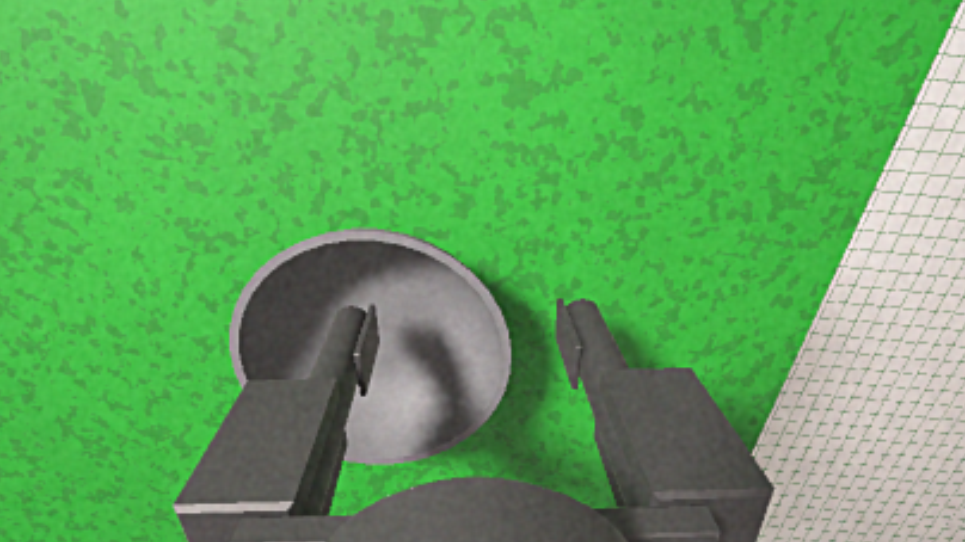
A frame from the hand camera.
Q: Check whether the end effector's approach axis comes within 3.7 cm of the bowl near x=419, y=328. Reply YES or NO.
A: YES.
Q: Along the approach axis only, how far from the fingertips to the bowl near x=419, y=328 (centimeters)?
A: 2.2 cm.
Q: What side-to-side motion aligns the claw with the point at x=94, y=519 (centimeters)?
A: Left by 18.3 cm.
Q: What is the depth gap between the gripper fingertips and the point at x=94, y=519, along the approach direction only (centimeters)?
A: 2.5 cm.
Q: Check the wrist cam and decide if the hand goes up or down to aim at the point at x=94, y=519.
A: Down.
